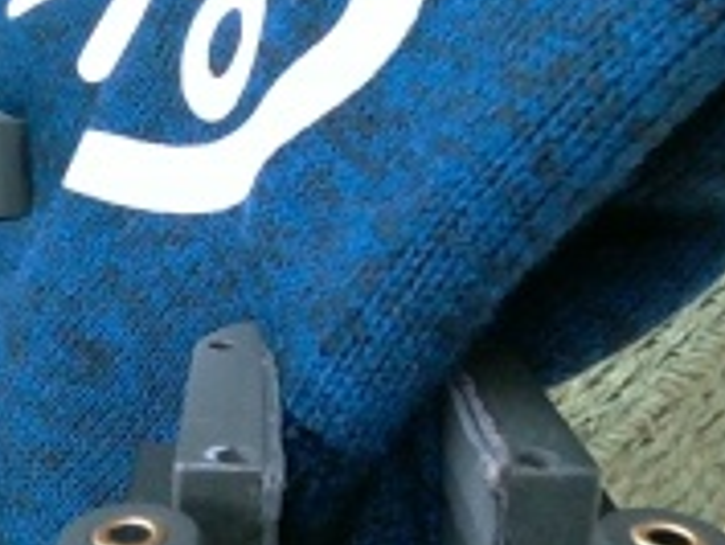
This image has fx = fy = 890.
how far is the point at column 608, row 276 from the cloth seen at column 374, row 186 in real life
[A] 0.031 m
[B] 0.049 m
[A]
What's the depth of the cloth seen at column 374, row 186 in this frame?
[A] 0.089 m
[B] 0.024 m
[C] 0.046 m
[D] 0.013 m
[A]
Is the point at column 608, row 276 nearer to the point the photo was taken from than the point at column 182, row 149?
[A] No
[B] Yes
[B]
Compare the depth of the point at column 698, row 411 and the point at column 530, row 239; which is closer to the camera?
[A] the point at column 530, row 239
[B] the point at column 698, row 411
[A]
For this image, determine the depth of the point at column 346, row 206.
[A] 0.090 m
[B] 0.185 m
[A]
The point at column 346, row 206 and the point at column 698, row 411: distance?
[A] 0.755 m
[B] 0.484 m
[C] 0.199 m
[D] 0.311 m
[C]
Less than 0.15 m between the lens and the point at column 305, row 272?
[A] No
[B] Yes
[B]
